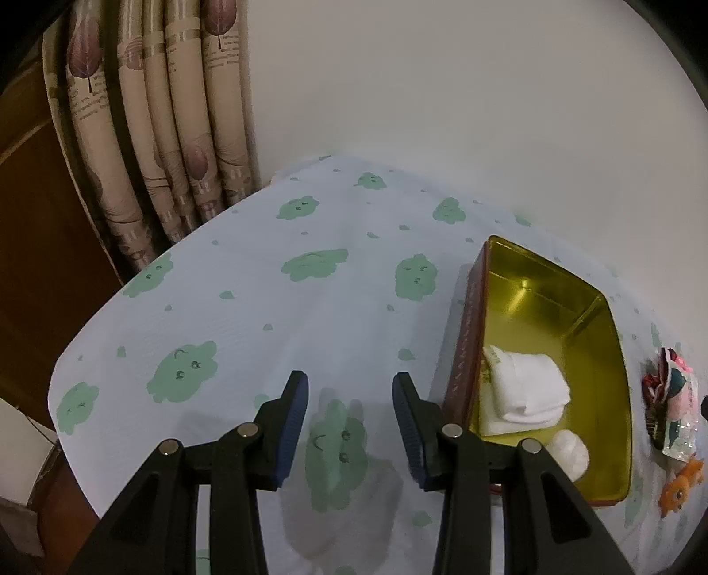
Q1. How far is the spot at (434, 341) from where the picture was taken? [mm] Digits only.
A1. 218

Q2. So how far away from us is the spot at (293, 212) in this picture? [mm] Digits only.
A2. 320

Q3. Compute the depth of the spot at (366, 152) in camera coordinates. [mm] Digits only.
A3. 447

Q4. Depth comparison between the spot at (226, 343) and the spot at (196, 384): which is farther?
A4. spot at (226, 343)

